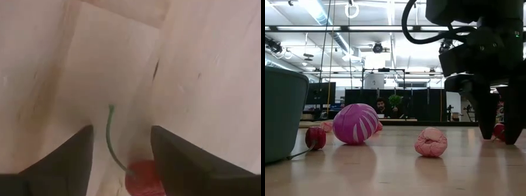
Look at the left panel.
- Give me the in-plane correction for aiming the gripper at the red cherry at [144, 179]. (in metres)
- The move is 0.010 m to the right and 0.023 m down.
